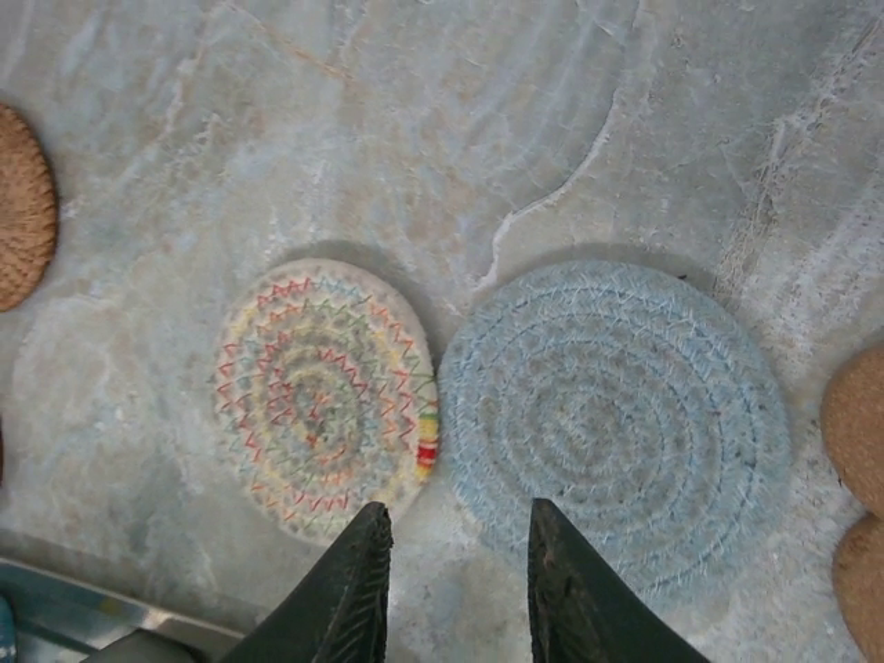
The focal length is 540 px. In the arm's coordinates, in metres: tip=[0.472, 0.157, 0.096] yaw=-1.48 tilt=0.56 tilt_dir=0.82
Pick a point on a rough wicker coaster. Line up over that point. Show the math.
Rough wicker coaster: at (29, 214)
Where the gripper would land: (555, 432)
Offset right in the image ≈ -0.255 m
Offset up in the image ≈ 0.086 m
Image right, in the arm's axes = (cos(yaw), sin(yaw)) = (cos(-1.48), sin(-1.48)) = (0.091, -0.996)
Image up, in the arm's axes = (-sin(yaw), cos(yaw)) = (0.996, 0.091)
Move = offset right × image right + offset up × image up = -0.255 × (0.091, -0.996) + 0.086 × (0.996, 0.091) = (0.062, 0.262) m
Target = tip + move = (0.472, 0.157) + (0.062, 0.262) = (0.534, 0.419) m
Length of the move = √(0.062² + 0.262²) = 0.269 m
Lined up before the move (within 0.02 m)? 0.269 ≥ 0.02, so no
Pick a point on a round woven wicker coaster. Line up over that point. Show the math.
Round woven wicker coaster: at (326, 406)
Where the gripper would land: (555, 432)
Offset right in the image ≈ -0.084 m
Offset up in the image ≈ 0.004 m
Image right, in the arm's axes = (cos(yaw), sin(yaw)) = (cos(-1.48), sin(-1.48)) = (0.091, -0.996)
Image up, in the arm's axes = (-sin(yaw), cos(yaw)) = (0.996, 0.091)
Move = offset right × image right + offset up × image up = -0.084 × (0.091, -0.996) + 0.004 × (0.996, 0.091) = (-0.004, 0.084) m
Target = tip + move = (0.472, 0.157) + (-0.004, 0.084) = (0.468, 0.241) m
Length of the move = √((-0.004)² + 0.084²) = 0.084 m
Lined up before the move (within 0.02 m)? 0.084 ≥ 0.02, so no
